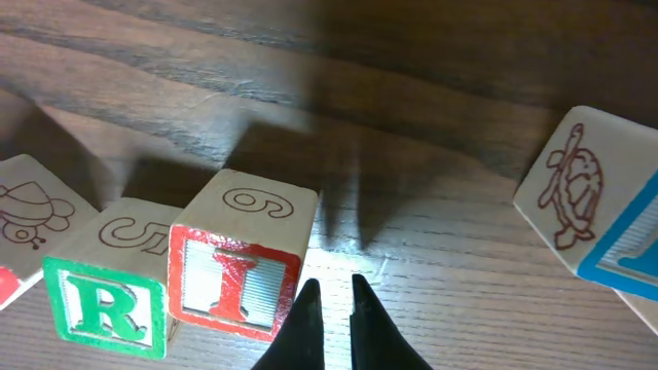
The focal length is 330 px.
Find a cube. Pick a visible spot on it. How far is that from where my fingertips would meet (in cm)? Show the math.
Where the fingertips would meet: pixel (325, 305), depth ≈ 9.5 cm
Cube: pixel (106, 265), depth ≈ 8.3 cm
Forward = object depth - fingertip depth = 8.3 - 9.5 = -1.2 cm
Right of the fingertips ≈ -5.5 cm
Down from the fingertips ≈ -1.4 cm
Straight-line distance = sqrt(forward^2 + right^2 + down^2) = sqrt((-1.2)^2 + (-5.5)^2 + (-1.4)^2) = 5.8 cm
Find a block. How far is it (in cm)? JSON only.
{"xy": [241, 229], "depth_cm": 7.8}
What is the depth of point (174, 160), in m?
0.097
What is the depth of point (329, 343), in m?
0.125
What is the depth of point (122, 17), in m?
0.082
